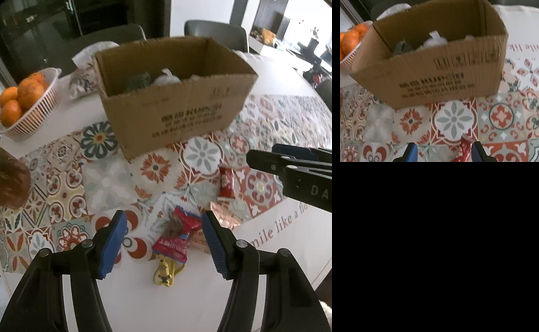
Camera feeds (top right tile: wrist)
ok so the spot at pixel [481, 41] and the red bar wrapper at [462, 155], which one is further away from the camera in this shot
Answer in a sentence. Looking at the spot at pixel [481, 41] and the red bar wrapper at [462, 155], the one further back is the red bar wrapper at [462, 155].
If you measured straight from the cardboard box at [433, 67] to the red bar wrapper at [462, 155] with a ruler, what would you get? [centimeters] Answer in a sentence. The direct distance between the cardboard box at [433, 67] and the red bar wrapper at [462, 155] works out to 14.4 cm.
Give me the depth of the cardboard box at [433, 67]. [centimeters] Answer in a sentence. The camera is separated from the cardboard box at [433, 67] by 18.7 cm.
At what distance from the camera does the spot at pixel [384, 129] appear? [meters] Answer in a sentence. The distance between the lens and the spot at pixel [384, 129] is 0.285 m.
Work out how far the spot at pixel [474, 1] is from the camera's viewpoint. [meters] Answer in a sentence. The range from the camera to the spot at pixel [474, 1] is 0.233 m.
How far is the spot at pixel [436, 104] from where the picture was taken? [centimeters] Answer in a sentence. In camera coordinates, the spot at pixel [436, 104] has a depth of 28.4 cm.
